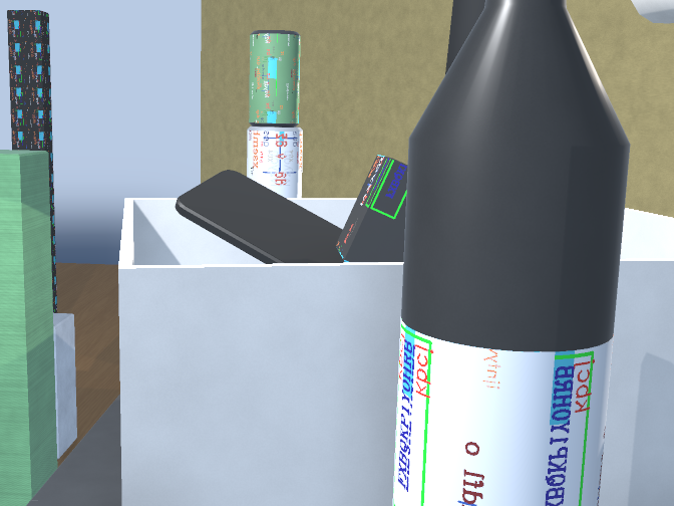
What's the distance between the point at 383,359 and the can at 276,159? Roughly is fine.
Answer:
69 cm.
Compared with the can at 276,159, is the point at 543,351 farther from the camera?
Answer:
No.
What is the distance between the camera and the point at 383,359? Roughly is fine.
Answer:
41 cm.
